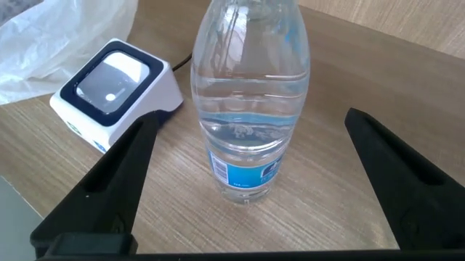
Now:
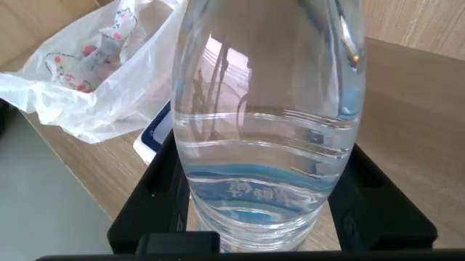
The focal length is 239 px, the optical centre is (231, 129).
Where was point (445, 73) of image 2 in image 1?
[384, 50]
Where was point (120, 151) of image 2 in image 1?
[36, 114]
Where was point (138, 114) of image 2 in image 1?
[62, 73]
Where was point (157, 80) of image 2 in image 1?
[86, 31]
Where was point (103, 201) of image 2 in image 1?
[8, 172]
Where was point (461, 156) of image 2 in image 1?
[394, 125]
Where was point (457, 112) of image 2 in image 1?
[392, 85]
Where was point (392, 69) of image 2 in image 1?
[340, 43]
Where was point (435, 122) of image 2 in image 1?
[374, 93]
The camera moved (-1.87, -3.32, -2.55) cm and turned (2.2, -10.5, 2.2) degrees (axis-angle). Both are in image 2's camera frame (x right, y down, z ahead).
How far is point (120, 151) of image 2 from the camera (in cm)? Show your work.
Match in image 1: (36, 114)
Lens distortion: small
Without the rotation = (36, 114) rotated by (-2.2, 10.5, -2.2) degrees = (100, 130)
Disparity in y = 130 - 151 = -21 px
Pixels from centre = 130 - 129 = 1 px
Depth = (focal length × move down - pixels from centre × move ahead) / disparity = (239 × (-3.32) - 1 × (-2.55)) / (-21) = (-793.48 - (-2.55)) / (-21) = -790.93 / (-21) = 37.7 cm
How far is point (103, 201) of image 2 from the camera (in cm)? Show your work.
Match in image 1: (8, 172)
Lens distortion: small
Without the rotation = (8, 172) rotated by (-2.2, 10.5, -2.2) degrees = (79, 182)
Disparity in x = 79 - 103 = -24 px
Pixels from centre = 79 - 231 = -152 px
Depth = (focal length × move right - pixels from centre × move ahead) / disparity = (239 × (-1.87) - (-152) × (-2.55)) / (-24) = (-446.93 - 387.6) / (-24) = -834.53 / (-24) = 34.8 cm
